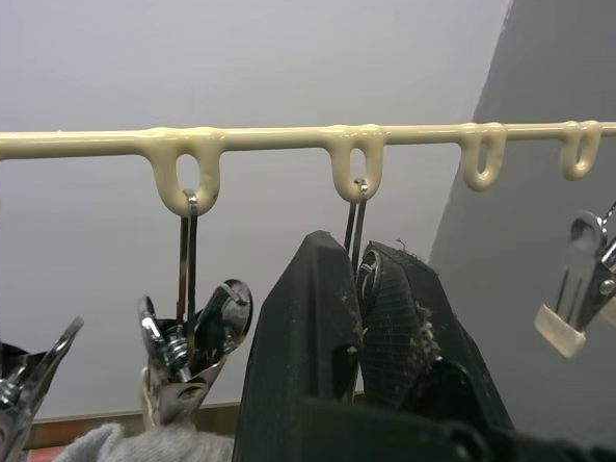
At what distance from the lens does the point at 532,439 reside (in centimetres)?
5.4

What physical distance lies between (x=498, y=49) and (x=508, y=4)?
139 mm

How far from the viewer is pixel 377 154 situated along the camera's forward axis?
0.132m

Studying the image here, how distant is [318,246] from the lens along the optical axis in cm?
8.1

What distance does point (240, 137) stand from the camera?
4.81 inches

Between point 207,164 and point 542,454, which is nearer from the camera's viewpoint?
point 542,454

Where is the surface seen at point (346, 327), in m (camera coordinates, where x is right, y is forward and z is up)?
(0.006, 0.065, -0.015)

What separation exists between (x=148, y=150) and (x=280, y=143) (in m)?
0.041

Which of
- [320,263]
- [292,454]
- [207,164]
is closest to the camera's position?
[292,454]

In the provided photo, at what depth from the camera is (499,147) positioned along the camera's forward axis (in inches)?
5.74

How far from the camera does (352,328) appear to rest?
65 millimetres

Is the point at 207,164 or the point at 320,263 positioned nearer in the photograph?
the point at 320,263

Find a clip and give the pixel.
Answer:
[367,274]

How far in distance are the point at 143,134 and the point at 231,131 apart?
0.083ft

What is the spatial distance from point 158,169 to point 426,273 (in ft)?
0.226

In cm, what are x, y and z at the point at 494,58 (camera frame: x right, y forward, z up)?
(36.9, 78.5, 33.9)

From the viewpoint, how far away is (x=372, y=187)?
136 mm

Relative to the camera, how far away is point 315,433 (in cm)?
5.1
